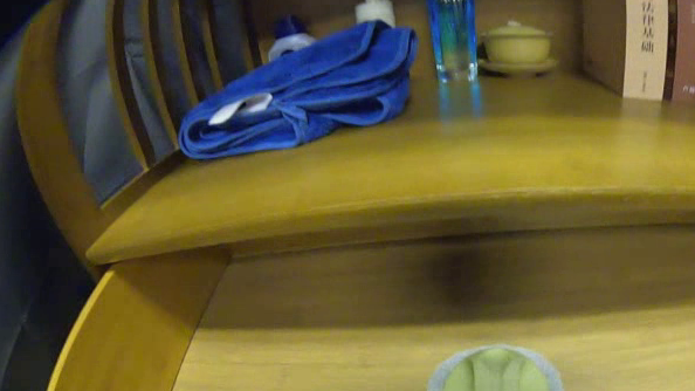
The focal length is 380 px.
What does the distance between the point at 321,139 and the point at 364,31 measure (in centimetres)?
12.0

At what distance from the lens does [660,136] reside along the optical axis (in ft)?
0.580

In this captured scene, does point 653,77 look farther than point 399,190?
Yes

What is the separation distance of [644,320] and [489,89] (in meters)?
0.267

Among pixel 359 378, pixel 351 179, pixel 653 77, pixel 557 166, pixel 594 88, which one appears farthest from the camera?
pixel 594 88

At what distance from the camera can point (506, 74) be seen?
0.381 meters

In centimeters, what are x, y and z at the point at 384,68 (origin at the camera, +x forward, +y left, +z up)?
(27.0, -1.9, 10.8)

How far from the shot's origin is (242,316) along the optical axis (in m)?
0.307

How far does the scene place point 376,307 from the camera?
10.71 inches

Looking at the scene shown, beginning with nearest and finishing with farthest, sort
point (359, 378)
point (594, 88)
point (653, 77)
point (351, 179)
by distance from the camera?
point (351, 179) → point (359, 378) → point (653, 77) → point (594, 88)

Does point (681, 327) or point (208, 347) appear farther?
point (208, 347)

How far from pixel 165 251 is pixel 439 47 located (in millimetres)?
359

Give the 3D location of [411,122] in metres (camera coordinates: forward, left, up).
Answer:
(0.266, -0.041, 0.060)

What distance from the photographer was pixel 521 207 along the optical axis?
0.146 m

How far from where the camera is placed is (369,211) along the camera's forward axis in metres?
0.165

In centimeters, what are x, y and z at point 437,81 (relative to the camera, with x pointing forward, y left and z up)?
(41.4, -8.9, 15.2)

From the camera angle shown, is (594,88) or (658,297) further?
(594,88)

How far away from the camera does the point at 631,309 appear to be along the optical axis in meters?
0.197

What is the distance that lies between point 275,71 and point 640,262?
34.1cm

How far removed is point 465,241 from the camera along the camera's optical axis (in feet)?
1.017

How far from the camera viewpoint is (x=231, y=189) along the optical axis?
234 millimetres

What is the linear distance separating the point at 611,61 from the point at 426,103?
19.0 centimetres

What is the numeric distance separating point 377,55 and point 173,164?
21.3cm
